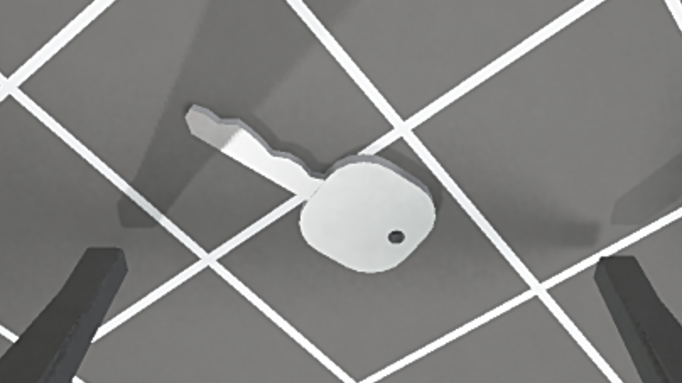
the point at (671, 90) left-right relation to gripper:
right
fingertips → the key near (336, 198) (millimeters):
16
